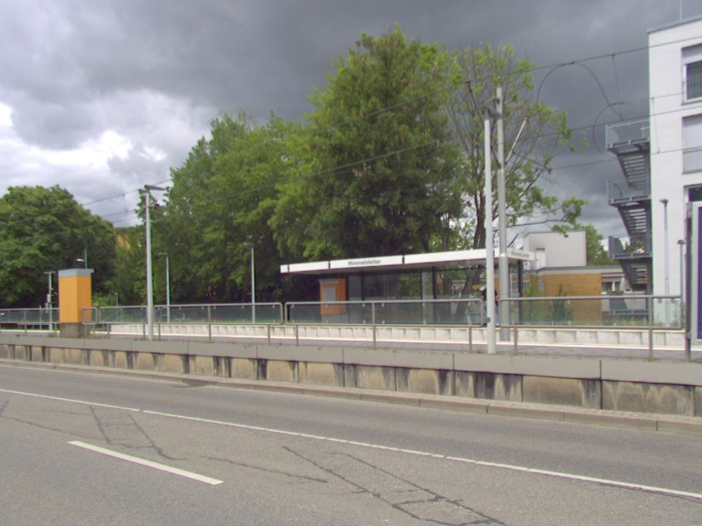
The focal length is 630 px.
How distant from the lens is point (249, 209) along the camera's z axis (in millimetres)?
42451

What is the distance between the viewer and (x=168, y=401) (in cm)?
1095

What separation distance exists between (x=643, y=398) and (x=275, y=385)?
22.0 feet

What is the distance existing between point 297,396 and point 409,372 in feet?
6.93

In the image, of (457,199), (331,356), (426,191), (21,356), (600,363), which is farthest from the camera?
(426,191)

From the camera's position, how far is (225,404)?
34.3 feet

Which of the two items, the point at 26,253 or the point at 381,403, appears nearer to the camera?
the point at 381,403

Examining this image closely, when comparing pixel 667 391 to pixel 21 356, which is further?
pixel 21 356

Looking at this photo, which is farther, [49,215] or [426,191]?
[49,215]

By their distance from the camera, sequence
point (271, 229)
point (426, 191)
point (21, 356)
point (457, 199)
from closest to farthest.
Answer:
1. point (21, 356)
2. point (457, 199)
3. point (426, 191)
4. point (271, 229)

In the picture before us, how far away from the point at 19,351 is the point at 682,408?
19.4m

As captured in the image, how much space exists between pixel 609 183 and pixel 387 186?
15612mm

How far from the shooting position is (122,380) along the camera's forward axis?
580 inches

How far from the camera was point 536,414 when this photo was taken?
9.17m

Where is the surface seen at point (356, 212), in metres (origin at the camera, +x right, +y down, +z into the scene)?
(0.22, -2.04, 26.39)

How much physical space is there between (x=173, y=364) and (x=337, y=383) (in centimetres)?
519

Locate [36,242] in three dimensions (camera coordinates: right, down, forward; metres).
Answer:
(-31.23, -1.98, 62.07)

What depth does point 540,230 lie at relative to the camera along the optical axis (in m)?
55.8

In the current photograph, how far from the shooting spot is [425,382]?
10935 mm

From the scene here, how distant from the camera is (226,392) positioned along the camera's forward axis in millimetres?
12224

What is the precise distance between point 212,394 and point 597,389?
22.0ft

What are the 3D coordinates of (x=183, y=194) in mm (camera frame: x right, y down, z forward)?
(-12372, -4904, 46827)

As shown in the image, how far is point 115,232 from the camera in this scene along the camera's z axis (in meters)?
67.9
